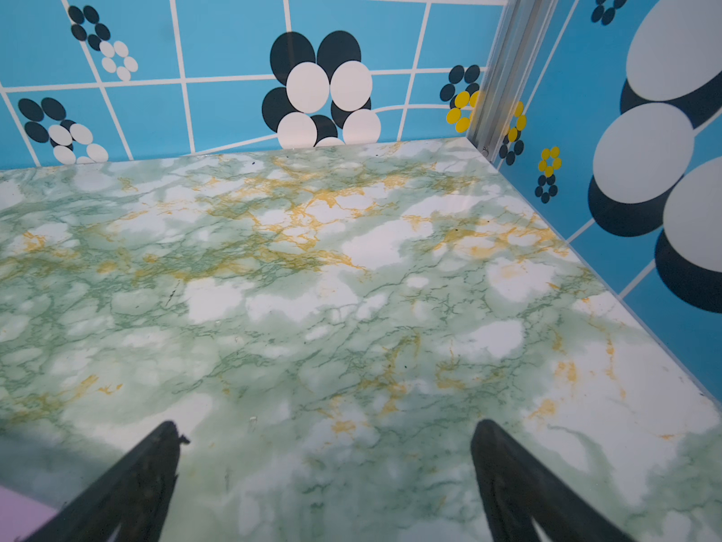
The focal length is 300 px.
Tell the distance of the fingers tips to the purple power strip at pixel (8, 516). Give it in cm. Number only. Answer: 12.9
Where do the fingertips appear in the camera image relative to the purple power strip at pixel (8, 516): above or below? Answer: above
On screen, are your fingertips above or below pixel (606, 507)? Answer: above
